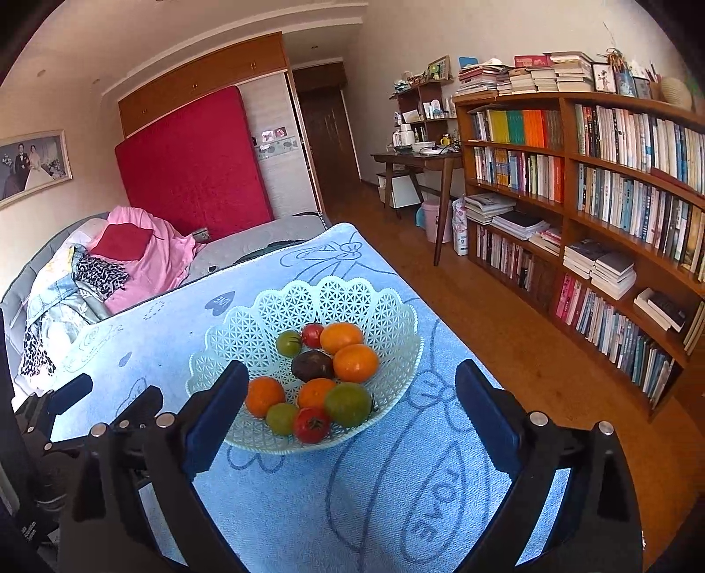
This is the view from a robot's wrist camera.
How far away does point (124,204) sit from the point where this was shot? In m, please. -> 2.37
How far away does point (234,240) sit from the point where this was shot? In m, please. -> 2.03
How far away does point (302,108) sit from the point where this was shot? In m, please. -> 4.36
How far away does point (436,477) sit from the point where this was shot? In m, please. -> 0.15
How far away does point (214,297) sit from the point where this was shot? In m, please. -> 0.47
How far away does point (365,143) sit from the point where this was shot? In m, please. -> 4.17
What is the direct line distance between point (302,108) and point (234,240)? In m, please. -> 3.89
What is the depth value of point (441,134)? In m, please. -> 1.86
